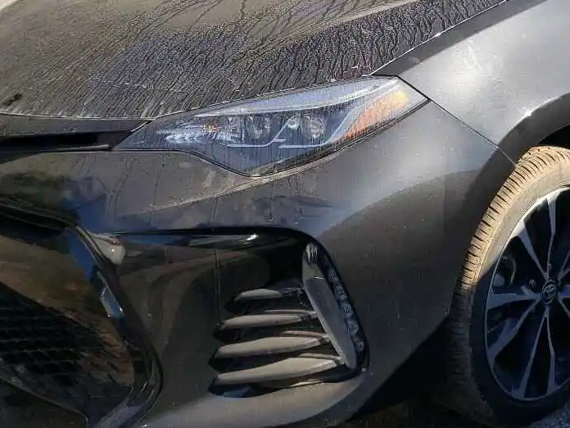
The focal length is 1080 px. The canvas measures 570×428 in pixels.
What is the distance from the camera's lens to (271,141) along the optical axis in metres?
2.30

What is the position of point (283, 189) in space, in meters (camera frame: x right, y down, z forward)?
(0.00, -0.05, 2.26)

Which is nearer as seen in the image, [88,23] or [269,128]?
[269,128]

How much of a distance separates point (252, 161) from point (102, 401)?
60 cm

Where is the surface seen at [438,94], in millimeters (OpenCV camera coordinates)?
(344, -267, 2399)

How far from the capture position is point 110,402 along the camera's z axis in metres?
2.38

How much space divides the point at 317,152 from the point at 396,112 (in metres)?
0.20

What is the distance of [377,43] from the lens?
2.48 meters

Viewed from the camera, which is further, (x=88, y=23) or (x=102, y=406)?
(x=88, y=23)

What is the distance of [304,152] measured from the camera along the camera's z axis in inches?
90.3

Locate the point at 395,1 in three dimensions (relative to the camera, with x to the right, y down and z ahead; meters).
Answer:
(0.28, -0.54, 2.69)

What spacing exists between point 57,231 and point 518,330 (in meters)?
1.15

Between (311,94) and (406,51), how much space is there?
261mm

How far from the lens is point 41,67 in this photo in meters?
2.69

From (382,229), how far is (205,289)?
15.3 inches

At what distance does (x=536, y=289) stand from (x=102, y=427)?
1.11m

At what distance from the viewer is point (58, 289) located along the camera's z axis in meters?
2.33

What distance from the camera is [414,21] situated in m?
2.56

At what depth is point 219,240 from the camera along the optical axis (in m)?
2.24

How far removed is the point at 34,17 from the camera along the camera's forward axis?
3.06 meters

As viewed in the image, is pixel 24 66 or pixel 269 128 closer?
pixel 269 128
